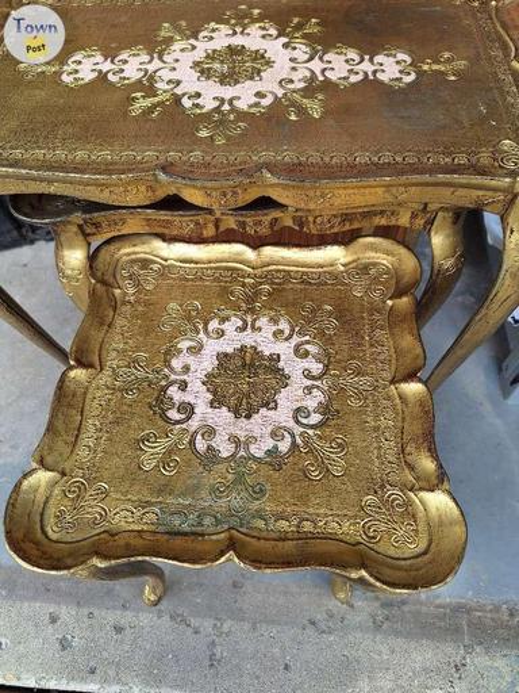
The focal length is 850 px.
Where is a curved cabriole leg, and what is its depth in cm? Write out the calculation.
Pixel: (442, 263)
Edges: (422, 326), (454, 213)
Apparent span = √((454 - 422)² + (326 - 213)²) = 117 px
Actual span ≈ 11.0 cm
Distance = focal length × actual span / apparent span = 850 × 11.0 / 117 = 79.9 cm
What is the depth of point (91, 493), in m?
0.644
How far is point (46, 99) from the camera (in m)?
0.683
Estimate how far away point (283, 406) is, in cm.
67.5
